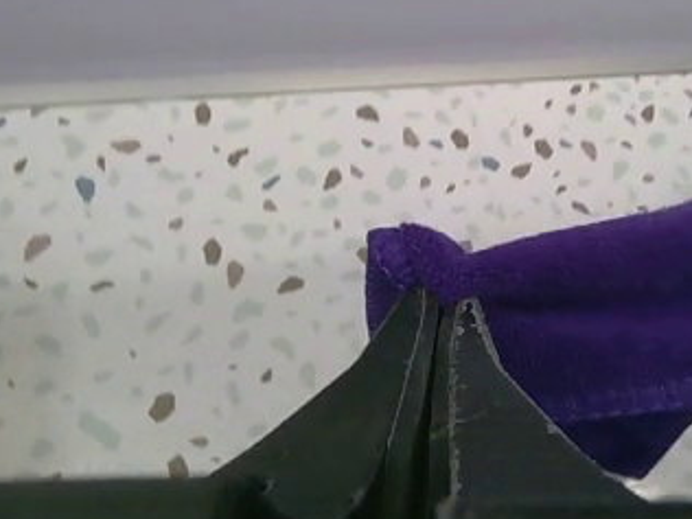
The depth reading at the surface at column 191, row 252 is 63.0 cm.
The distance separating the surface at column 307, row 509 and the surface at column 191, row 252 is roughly 57.2 cm.
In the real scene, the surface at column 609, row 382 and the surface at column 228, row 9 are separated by 56.4 cm, point to point.
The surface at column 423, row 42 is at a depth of 71.4 cm.
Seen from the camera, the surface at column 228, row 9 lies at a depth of 65.5 cm.
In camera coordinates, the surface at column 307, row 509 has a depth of 6.8 cm.
